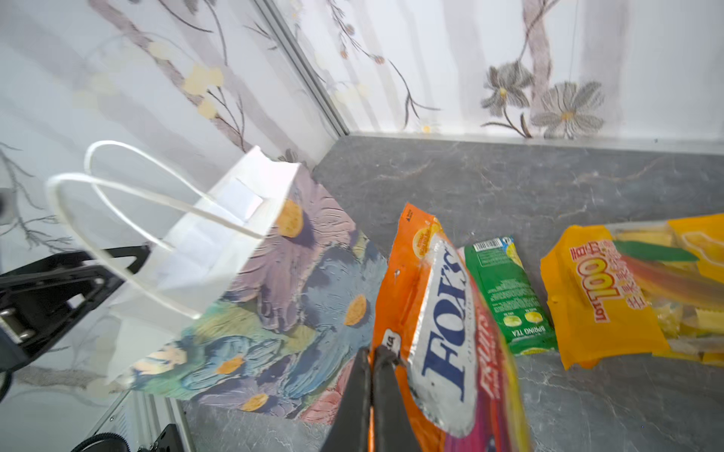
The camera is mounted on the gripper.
(1) Along the viewing direction, how far away is the yellow packet near <600, 298>? A rough figure will do.
Solution: 0.24 m
(2) Please identify which of pixel <396, 280> and pixel <572, 388> is nearest the camera.
Solution: pixel <396, 280>
(3) How far away from the viewer does pixel <414, 132> sit? A rough figure will do.
Solution: 0.67 m
(4) Give me the direct distance from pixel <414, 132> to pixel <396, 280>. A rough figure will do.
Solution: 0.61 m
(5) Is pixel <216, 175> or is pixel <671, 193> the farther one from the camera?
Solution: pixel <216, 175>
(6) How far into the scene is pixel <72, 132>, counting from the camera? A rough figure will do.
Solution: 0.45 m
